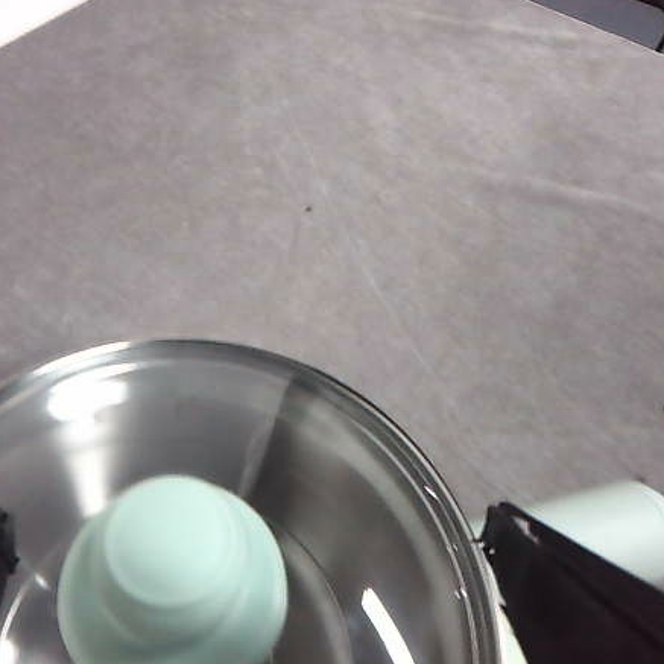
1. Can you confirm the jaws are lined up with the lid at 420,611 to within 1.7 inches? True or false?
false
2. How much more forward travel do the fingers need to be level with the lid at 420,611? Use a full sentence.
Ignoring sideways offset, the lid at 420,611 is ahead of the fingertips along the tool axis by 1.6 inches.
